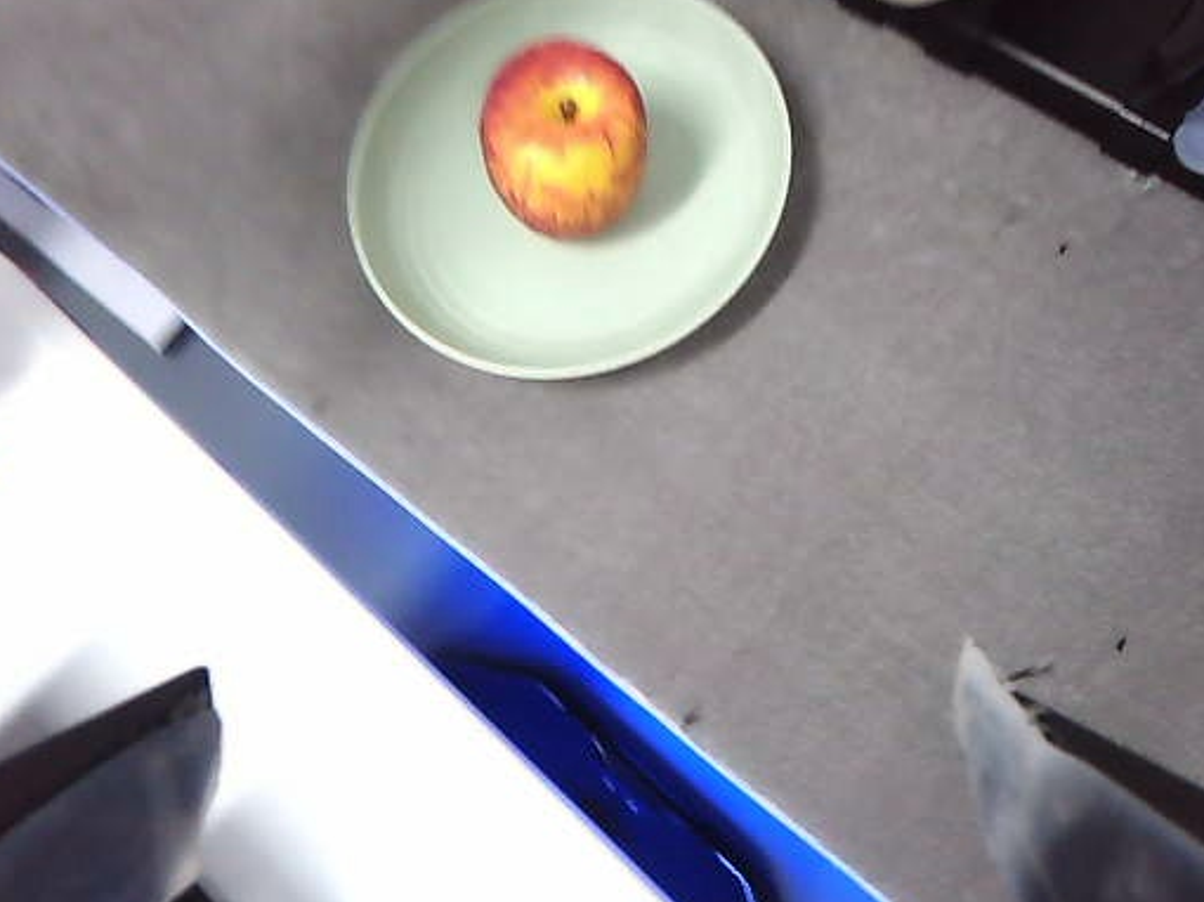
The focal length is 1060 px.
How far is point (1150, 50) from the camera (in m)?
0.456
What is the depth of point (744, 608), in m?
0.425
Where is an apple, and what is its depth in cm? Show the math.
Pixel: (563, 116)
Opposite edges: (563, 38), (563, 237)
Size in pixels = 237 - 38 = 199 px
Real size ~ 7.8 cm
Distance from the camera = focal length * real size / size in pixels = 1060 * 7.8 / 199 = 41.5 cm
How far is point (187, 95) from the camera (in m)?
0.545
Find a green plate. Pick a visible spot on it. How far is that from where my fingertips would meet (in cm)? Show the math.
Where the fingertips would meet: at (598, 698), depth ~ 13.4 cm
Green plate: at (515, 301), depth ~ 47.5 cm
Forward = object depth - fingertip depth = 47.5 - 13.4 = 34.1 cm
Right of the fingertips ~ -3.7 cm
Down from the fingertips ~ -11.2 cm
Total distance = sqrt(forward**2 + right**2 + down**2) = sqrt(34.1**2 + (-3.7)**2 + (-11.2)**2) = 36.1 cm
